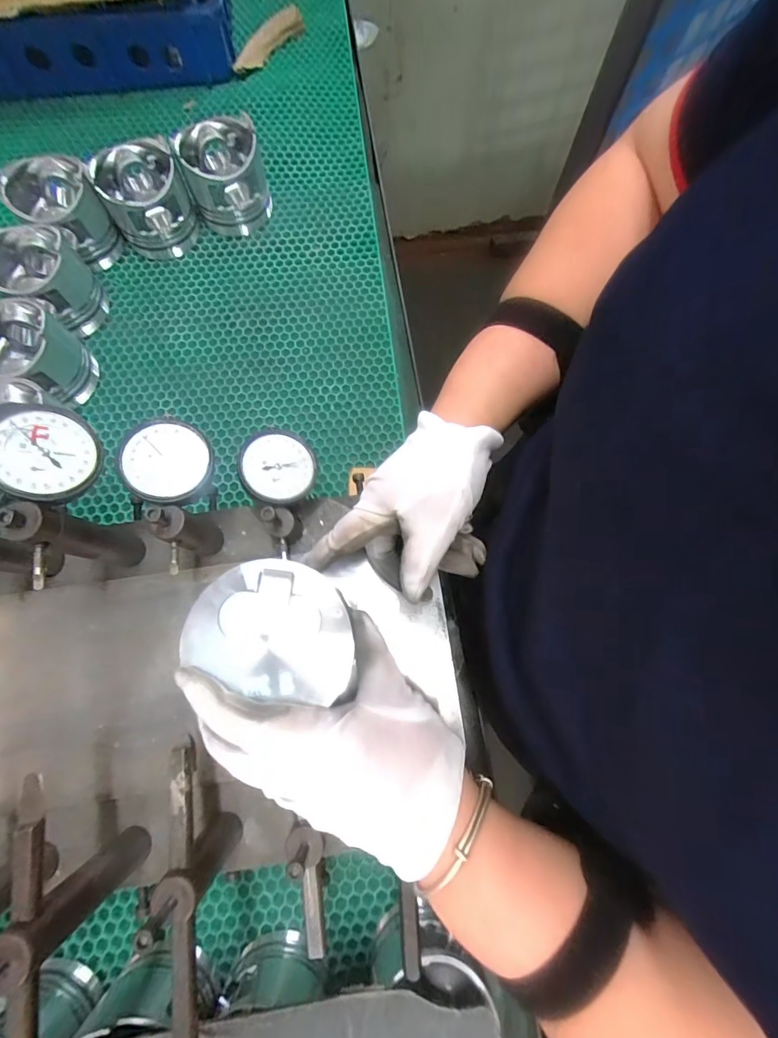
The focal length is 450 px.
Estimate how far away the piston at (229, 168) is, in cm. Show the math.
Opposite edges: (206, 119), (248, 235)
True span ≈ 15.2 cm
Span in the image = sqrt((248 - 206)^2 + (235 - 119)^2) = 123 px
Depth = focal length * true span / span in the image = 450 * 15.2 / 123 = 55.6 cm
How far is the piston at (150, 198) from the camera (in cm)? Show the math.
Opposite edges: (122, 143), (171, 258)
True span ≈ 15.1 cm
Span in the image = sqrt((171 - 122)^2 + (258 - 143)^2) = 125 px
Depth = focal length * true span / span in the image = 450 * 15.1 / 125 = 54.4 cm
